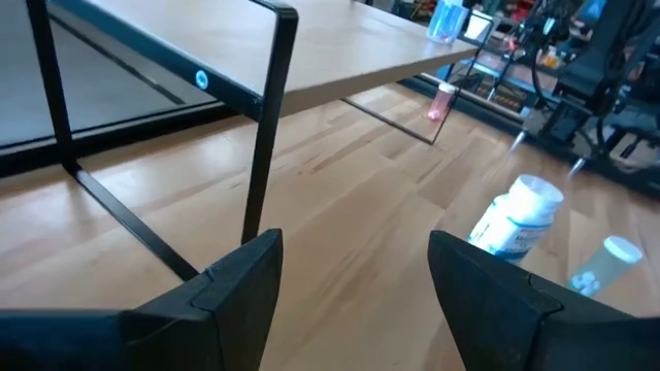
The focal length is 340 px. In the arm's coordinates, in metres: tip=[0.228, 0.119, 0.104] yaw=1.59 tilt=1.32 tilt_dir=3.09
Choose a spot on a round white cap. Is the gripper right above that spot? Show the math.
Round white cap: pixel (620, 246)
Where the gripper would land: below the image
Offset right in the image ~ 0.253 m
Offset up in the image ~ 0.122 m
Image right, in the arm's axes = (cos(yaw), sin(yaw)) = (cos(1.59), sin(1.59)) = (-0.019, 1.000)
Image up, in the arm's axes = (-sin(yaw), cos(yaw)) = (-1.000, -0.019)
Move = offset right * image right + offset up * image up = 0.253 * (-0.019, 1.000) + 0.122 * (-1.000, -0.019) = (-0.127, 0.251) m
New position = tip + move = (0.228, 0.119) + (-0.127, 0.251) = (0.101, 0.370) m
Length of the move = sqrt((-0.127)**2 + 0.251**2) = 0.281 m
Lined up (within 0.02 m)? 0.281 >= 0.02, so no
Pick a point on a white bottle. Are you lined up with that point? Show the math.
White bottle: pixel (514, 225)
Where the gripper would land: below the image
Offset right in the image ~ 0.167 m
Offset up in the image ~ 0.137 m
Image right, in the arm's axes = (cos(yaw), sin(yaw)) = (cos(1.59), sin(1.59)) = (-0.019, 1.000)
Image up, in the arm's axes = (-sin(yaw), cos(yaw)) = (-1.000, -0.019)
Move = offset right * image right + offset up * image up = 0.167 * (-0.019, 1.000) + 0.137 * (-1.000, -0.019) = (-0.140, 0.164) m
New position = tip + move = (0.228, 0.119) + (-0.140, 0.164) = (0.088, 0.283) m
Length of the move = sqrt((-0.140)**2 + 0.164**2) = 0.216 m
Lined up (within 0.02 m)? 0.216 >= 0.02, so no
